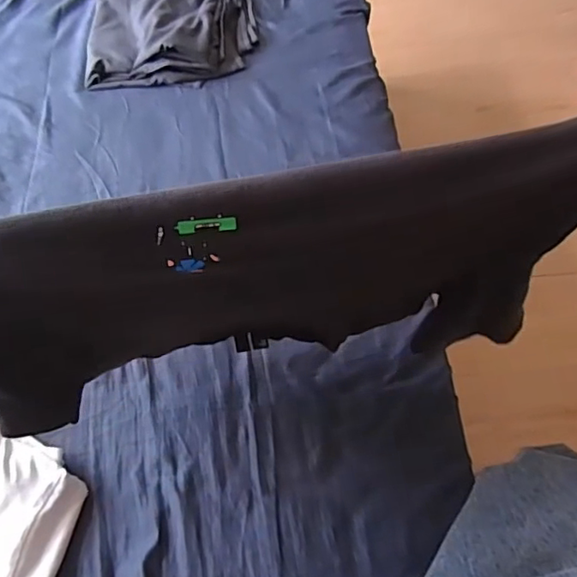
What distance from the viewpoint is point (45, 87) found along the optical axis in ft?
3.117

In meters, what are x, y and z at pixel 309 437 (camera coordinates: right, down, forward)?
(0.023, 0.172, 0.640)

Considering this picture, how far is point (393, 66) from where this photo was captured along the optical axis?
4.593 feet

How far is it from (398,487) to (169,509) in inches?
9.99

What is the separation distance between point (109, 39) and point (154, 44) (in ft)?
0.404

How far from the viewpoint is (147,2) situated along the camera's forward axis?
1035mm

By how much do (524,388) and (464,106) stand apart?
2.245 feet

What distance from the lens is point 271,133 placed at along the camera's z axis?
879mm

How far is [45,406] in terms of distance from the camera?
49.0 centimetres

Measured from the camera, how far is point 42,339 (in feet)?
1.460

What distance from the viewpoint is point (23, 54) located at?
3.274ft

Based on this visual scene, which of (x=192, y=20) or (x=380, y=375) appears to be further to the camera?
(x=192, y=20)

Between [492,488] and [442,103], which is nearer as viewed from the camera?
[492,488]

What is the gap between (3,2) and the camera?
1079mm

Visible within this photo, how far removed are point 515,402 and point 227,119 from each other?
0.762m

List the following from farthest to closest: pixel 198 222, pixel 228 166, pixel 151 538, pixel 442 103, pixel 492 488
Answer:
pixel 442 103 → pixel 228 166 → pixel 151 538 → pixel 492 488 → pixel 198 222

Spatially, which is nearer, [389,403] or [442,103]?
[389,403]

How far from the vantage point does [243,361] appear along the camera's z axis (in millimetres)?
688

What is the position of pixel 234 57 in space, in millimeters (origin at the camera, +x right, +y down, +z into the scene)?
(-98, -414, 961)

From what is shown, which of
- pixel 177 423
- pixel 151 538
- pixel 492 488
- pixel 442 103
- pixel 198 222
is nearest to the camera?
pixel 198 222

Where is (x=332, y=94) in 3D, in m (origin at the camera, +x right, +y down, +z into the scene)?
(0.072, -0.327, 0.914)

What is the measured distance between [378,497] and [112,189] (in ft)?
1.910

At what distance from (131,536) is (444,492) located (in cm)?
34.6
